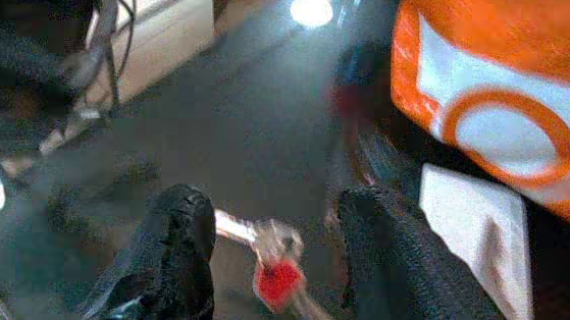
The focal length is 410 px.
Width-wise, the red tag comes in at 2.1 centimeters.
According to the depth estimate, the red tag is 17.7 centimeters from the camera.
